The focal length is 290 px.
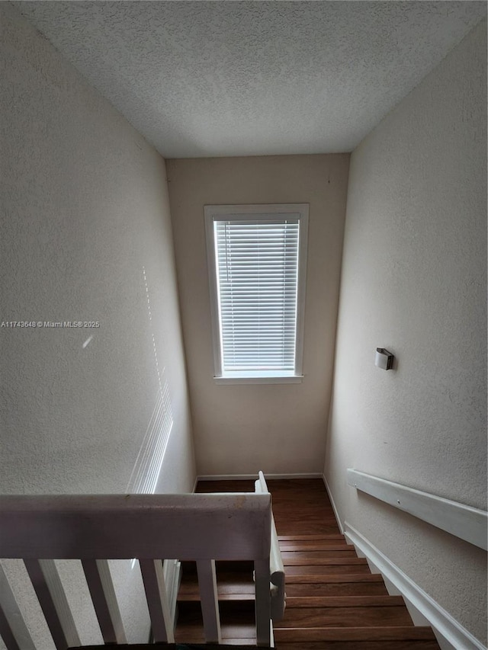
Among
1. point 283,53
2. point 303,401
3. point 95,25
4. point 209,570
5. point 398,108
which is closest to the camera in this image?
point 209,570

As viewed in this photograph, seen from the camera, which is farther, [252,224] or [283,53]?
[252,224]

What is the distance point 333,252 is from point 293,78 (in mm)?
1448

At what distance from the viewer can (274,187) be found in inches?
95.0

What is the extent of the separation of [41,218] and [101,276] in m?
0.40

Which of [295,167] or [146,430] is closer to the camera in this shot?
[146,430]

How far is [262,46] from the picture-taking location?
44.4 inches

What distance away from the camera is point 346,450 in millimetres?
2484

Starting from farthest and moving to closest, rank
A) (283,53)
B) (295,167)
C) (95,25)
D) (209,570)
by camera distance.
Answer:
(295,167) → (283,53) → (95,25) → (209,570)

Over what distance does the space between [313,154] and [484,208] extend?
5.55 feet

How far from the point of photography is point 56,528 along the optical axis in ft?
1.71

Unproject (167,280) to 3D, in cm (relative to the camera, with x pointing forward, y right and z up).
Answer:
(235, -61, 35)

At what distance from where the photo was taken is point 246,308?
9.05 feet

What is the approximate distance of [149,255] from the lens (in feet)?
6.37

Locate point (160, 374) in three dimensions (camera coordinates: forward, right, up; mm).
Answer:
(2104, -599, -355)

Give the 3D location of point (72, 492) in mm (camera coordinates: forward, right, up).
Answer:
(1040, -607, -595)

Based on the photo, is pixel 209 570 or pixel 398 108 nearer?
pixel 209 570

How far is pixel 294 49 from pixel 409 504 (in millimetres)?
2006

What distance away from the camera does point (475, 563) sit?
3.35 ft

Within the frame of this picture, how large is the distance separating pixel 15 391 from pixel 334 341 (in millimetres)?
2518

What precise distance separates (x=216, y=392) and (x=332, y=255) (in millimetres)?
1736

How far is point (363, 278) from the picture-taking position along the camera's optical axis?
207cm

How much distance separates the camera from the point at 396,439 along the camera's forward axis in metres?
1.60
